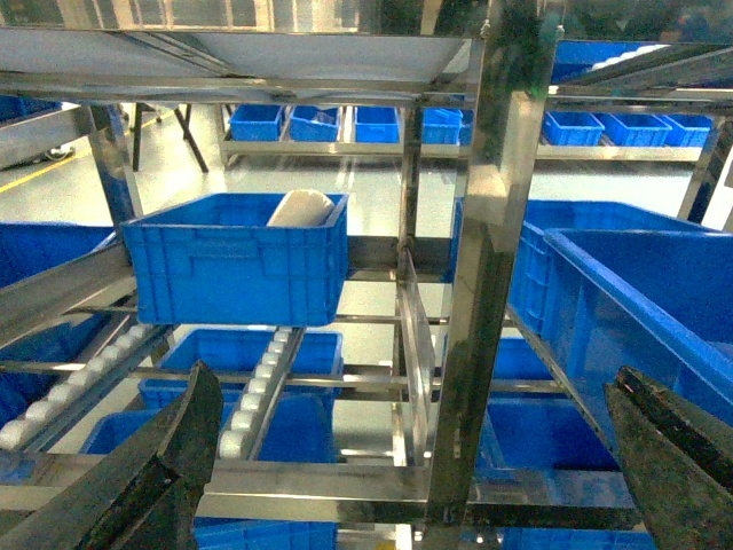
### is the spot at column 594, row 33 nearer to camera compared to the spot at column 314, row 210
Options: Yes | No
Yes

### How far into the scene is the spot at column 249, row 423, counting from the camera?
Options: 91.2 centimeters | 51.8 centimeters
51.8 centimeters

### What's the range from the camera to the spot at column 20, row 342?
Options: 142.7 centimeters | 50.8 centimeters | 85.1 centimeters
85.1 centimeters

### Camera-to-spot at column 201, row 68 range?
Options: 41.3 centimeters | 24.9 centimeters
41.3 centimeters

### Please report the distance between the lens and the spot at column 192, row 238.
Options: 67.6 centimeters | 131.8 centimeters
67.6 centimeters

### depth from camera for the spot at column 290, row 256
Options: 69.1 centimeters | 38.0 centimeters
69.1 centimeters

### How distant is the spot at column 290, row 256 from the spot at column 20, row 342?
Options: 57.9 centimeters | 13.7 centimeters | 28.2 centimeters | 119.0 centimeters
57.9 centimeters

